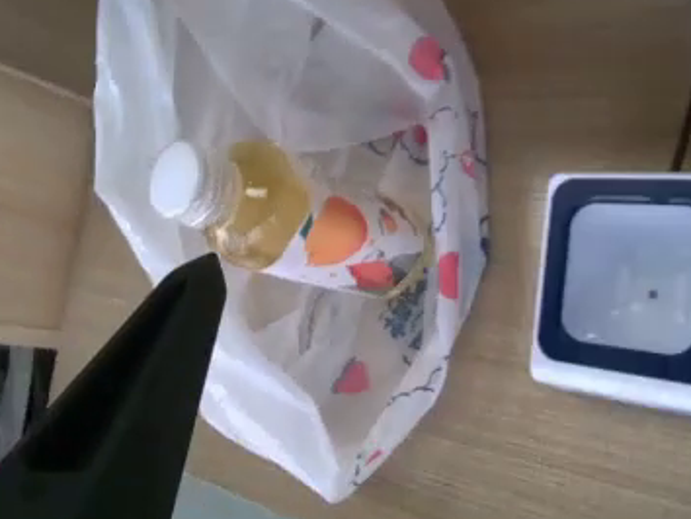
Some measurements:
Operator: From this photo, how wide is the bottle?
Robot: Approx. 2.2 inches.
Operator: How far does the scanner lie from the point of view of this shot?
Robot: Approx. 11.3 inches.
